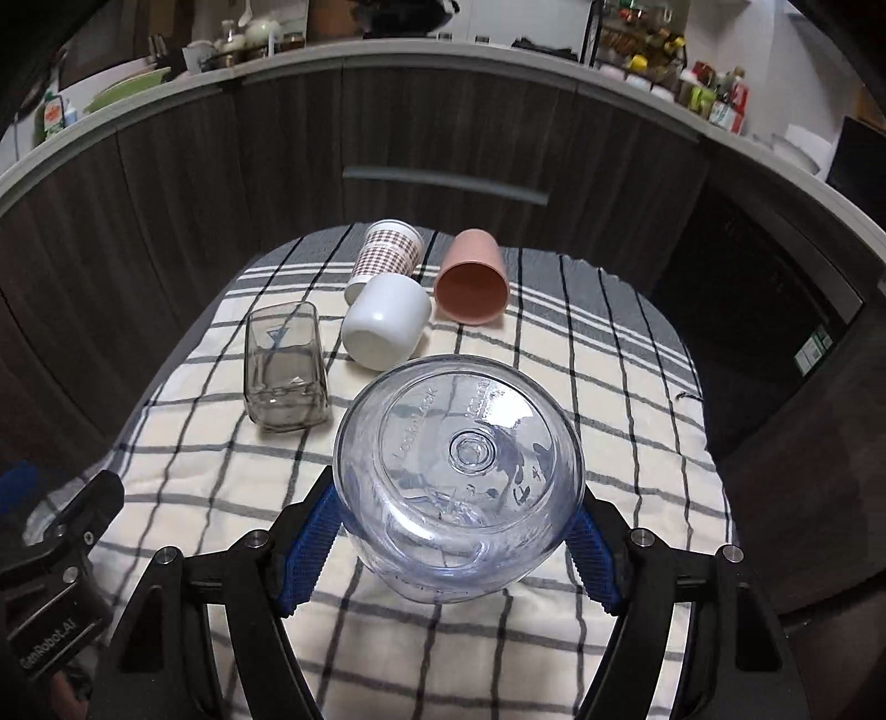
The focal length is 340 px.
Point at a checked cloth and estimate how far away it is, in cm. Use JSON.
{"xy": [521, 651], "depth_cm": 16.8}
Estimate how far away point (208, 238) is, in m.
0.809
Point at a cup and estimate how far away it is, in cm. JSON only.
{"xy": [382, 326], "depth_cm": 26.4}
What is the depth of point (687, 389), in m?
0.338
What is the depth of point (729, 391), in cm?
54.3
